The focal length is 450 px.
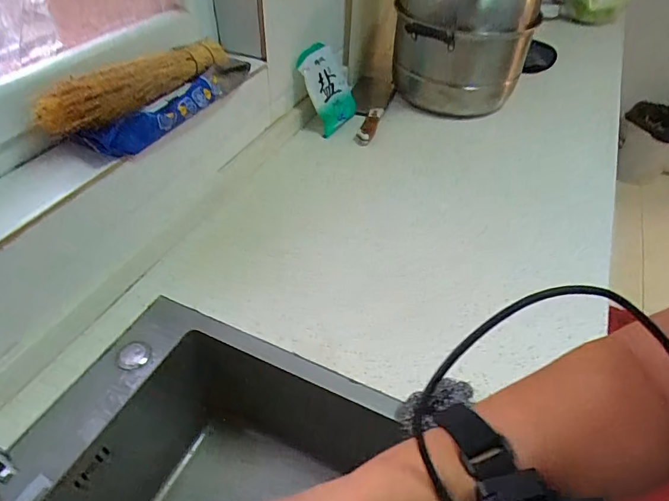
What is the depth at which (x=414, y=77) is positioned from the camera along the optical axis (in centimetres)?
91.0

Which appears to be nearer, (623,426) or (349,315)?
(623,426)

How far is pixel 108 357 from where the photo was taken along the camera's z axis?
521mm

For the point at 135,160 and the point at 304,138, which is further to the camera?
the point at 304,138

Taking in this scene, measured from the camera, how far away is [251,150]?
72.3 centimetres

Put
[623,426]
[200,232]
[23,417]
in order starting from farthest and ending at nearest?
[200,232] → [23,417] → [623,426]

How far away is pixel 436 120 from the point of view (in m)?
0.923

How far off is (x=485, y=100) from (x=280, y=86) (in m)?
0.434

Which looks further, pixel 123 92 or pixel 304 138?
pixel 304 138

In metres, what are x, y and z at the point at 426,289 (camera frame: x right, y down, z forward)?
(0.125, 0.054, 0.618)

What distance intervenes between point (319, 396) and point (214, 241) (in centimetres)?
28.3

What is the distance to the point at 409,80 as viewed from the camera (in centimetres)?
92.1

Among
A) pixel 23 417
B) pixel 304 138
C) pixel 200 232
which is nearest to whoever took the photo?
pixel 23 417

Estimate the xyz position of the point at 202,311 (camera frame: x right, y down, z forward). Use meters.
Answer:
(-0.166, 0.077, 0.572)

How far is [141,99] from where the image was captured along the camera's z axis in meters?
0.545

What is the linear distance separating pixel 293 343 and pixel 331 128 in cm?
47.8

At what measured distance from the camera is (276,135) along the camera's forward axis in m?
0.789

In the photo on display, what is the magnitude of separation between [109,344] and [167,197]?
200mm

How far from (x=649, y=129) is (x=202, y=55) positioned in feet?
6.844

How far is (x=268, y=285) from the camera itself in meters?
0.613

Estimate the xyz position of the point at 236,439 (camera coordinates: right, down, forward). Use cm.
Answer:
(-13.6, 26.2, 63.0)

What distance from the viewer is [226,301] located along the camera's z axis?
587mm

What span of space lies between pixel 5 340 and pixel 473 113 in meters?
0.872
